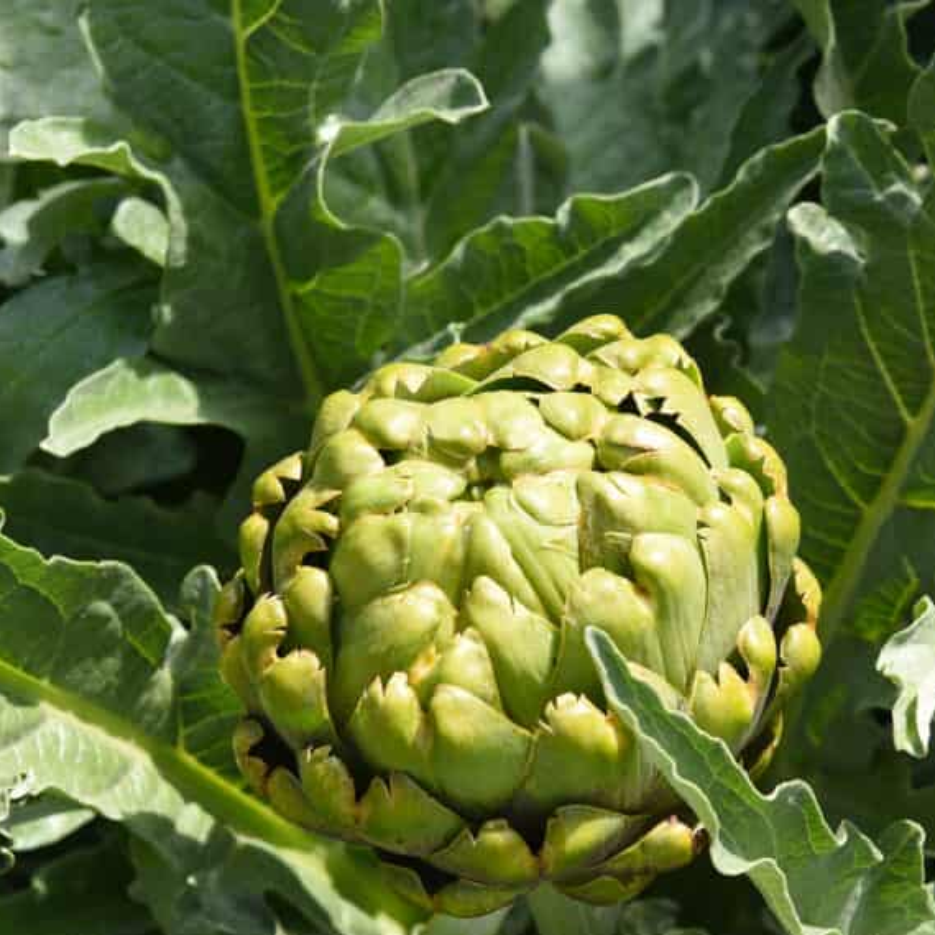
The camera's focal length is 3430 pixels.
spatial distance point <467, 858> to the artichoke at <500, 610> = 5cm
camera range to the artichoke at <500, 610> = 61cm
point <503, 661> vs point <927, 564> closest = point <503, 661>
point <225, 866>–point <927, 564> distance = 16cm
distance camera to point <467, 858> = 62cm
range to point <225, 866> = 71cm
